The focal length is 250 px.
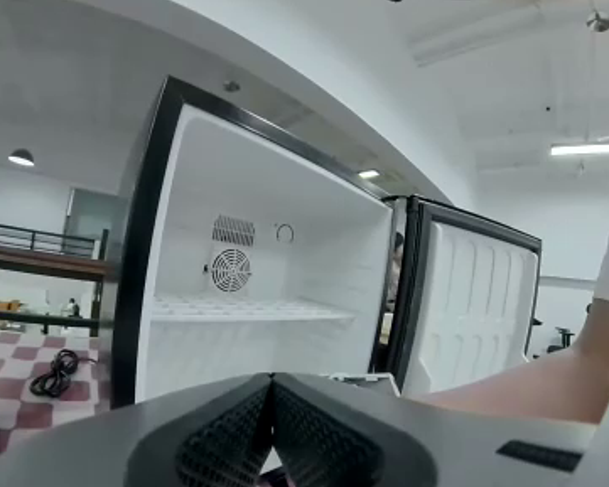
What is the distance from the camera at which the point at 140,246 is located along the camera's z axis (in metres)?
0.171

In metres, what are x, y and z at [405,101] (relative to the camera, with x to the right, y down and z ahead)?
(0.934, -1.275, 2.107)

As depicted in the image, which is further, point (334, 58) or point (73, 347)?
point (334, 58)

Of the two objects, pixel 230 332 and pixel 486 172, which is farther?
pixel 486 172

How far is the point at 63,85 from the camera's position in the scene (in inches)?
76.91

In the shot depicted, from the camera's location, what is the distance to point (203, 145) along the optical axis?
9.73 inches

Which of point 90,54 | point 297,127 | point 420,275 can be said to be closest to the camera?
point 420,275

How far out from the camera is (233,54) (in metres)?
1.076

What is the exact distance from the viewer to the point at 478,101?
2.668m

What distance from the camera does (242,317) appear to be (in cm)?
28.8

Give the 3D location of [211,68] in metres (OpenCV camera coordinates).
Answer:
(-0.865, -1.744, 2.124)

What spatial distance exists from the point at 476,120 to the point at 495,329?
144.38 inches

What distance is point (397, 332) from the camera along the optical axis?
404 mm

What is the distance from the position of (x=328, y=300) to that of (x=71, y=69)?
136.84 inches

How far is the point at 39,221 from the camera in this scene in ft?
11.009

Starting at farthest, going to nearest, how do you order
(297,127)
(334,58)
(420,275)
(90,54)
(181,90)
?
1. (297,127)
2. (90,54)
3. (334,58)
4. (420,275)
5. (181,90)

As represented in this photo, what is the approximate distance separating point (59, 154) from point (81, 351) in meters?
4.632

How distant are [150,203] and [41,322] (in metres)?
0.927

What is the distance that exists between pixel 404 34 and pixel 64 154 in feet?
16.883

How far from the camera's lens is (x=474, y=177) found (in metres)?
3.772

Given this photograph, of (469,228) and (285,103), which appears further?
(285,103)

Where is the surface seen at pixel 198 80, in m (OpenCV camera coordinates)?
(-1.071, -1.743, 2.278)

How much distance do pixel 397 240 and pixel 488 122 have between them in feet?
12.439
